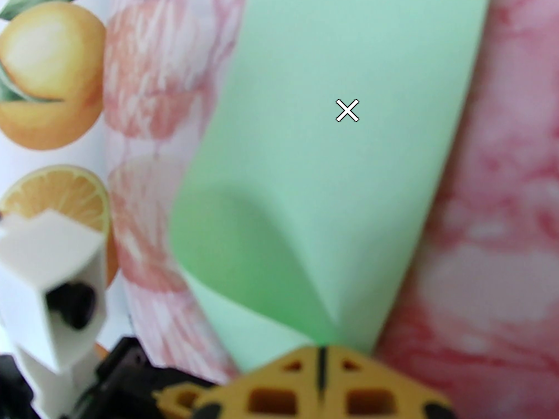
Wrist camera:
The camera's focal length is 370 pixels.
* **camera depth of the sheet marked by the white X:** 8.6 cm
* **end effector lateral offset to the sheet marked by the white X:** 0.2 cm to the right
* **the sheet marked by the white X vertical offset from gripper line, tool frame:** 6.1 cm up
